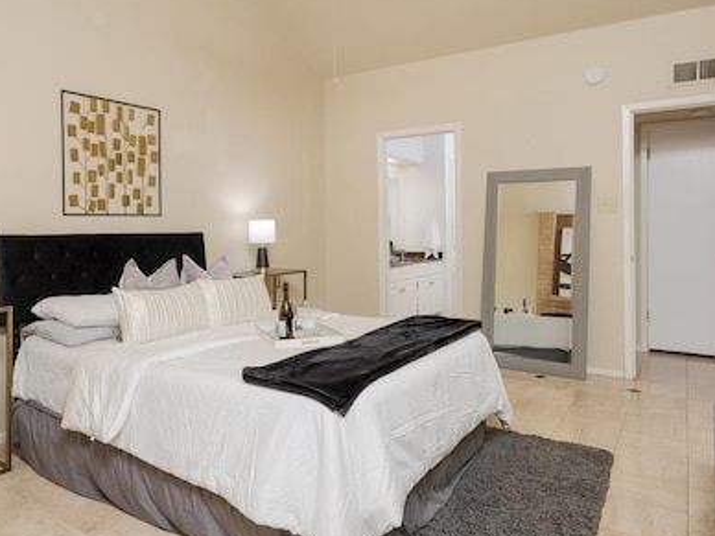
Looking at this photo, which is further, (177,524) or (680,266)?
(680,266)

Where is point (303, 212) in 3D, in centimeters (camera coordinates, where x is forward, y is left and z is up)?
(544, 55, 55)

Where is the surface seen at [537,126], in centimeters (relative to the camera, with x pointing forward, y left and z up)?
(483, -147, 120)

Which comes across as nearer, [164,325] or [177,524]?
[177,524]

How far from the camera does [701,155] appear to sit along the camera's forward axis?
525 centimetres

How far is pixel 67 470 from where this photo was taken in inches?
102

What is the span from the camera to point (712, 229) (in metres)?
5.27

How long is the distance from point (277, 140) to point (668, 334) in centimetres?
397

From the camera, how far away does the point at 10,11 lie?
285 cm

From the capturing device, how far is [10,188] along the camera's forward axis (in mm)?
2940

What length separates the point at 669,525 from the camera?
249 centimetres

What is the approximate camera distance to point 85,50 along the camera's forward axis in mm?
3269

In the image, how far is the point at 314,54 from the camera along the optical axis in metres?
5.29

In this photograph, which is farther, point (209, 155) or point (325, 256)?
point (325, 256)

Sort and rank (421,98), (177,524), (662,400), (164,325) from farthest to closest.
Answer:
(421,98)
(662,400)
(164,325)
(177,524)

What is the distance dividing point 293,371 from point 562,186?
3.45m

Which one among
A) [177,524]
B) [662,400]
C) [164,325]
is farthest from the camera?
[662,400]

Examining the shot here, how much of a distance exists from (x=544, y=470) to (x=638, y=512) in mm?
438

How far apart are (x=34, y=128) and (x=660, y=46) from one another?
174 inches

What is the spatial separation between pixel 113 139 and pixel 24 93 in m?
0.62

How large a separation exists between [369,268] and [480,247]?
3.63ft

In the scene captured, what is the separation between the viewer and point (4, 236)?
289 centimetres

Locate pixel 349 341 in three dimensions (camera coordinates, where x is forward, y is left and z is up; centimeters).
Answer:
(269, 5, -34)
